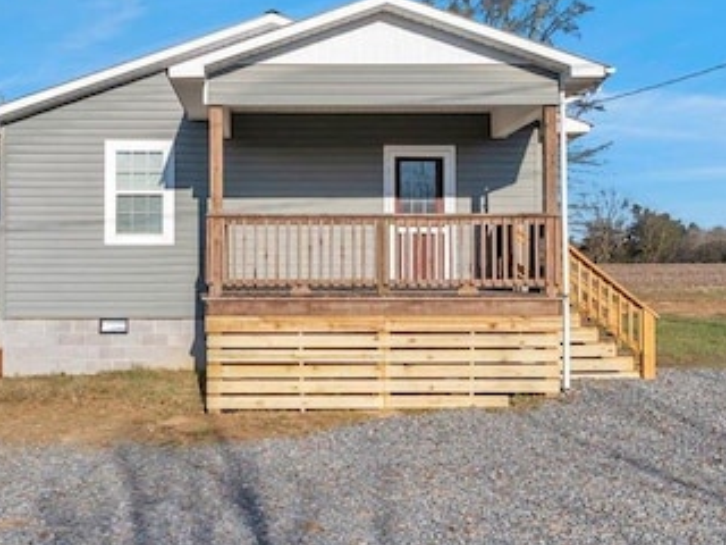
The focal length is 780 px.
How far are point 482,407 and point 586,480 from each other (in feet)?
9.09

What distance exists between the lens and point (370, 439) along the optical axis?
7.60 meters

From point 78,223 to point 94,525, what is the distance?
21.1 ft

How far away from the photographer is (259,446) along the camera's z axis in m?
7.32

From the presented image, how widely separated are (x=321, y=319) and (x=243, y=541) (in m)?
4.22

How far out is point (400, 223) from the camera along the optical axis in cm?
941

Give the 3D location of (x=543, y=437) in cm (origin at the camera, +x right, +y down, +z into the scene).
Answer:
(168, 155, 761)

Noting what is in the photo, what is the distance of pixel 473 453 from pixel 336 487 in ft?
5.18

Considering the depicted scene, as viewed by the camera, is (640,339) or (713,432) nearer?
(713,432)

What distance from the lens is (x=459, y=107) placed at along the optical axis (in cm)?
938

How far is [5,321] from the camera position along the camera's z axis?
10.4 meters

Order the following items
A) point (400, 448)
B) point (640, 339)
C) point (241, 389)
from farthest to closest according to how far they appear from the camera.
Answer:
1. point (640, 339)
2. point (241, 389)
3. point (400, 448)

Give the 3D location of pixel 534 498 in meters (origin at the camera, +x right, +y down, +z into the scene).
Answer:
(1.19, 1.59, 5.68)

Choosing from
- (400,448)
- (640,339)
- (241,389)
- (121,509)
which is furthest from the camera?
(640,339)

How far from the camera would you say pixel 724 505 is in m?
5.54

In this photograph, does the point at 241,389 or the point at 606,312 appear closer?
the point at 241,389

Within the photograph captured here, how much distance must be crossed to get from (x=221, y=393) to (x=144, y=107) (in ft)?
14.5

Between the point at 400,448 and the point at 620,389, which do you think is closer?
the point at 400,448

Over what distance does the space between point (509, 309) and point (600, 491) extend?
335 cm

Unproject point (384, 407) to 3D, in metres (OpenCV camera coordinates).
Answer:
(0.22, 1.51, 8.83)

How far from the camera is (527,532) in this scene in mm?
4913

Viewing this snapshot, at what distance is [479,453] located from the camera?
7.06 meters

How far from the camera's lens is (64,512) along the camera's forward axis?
5.16 meters
